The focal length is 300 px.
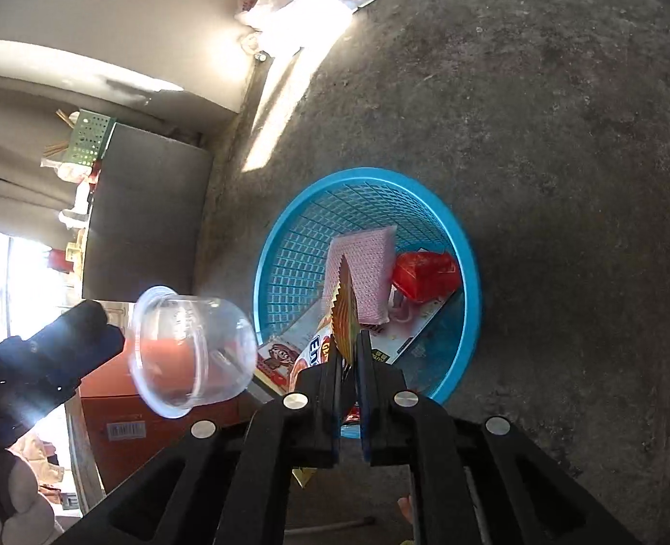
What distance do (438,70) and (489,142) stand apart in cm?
19.2

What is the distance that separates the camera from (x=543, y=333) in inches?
12.02

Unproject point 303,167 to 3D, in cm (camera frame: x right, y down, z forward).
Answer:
(-7.2, -23.3, 63.1)

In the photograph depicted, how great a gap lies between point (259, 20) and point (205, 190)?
0.636 metres

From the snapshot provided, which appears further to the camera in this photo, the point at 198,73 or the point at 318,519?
the point at 198,73

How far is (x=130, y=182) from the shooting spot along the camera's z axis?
73.5cm

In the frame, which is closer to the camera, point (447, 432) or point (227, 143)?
point (447, 432)

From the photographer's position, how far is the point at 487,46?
368mm

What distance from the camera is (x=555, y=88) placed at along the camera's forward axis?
29.6 cm

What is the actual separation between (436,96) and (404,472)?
64.8cm

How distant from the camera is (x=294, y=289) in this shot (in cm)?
36.2

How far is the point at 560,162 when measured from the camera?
0.301 m

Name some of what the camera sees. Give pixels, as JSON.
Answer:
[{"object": "cup", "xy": [194, 348]}, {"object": "yellow Enaak snack packet", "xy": [344, 309]}]

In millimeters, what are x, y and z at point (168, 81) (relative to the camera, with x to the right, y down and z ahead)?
(-525, -589, 680)

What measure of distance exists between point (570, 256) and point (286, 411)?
15.04 inches

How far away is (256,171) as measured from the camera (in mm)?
757

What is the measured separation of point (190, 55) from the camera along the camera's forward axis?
2.304 ft
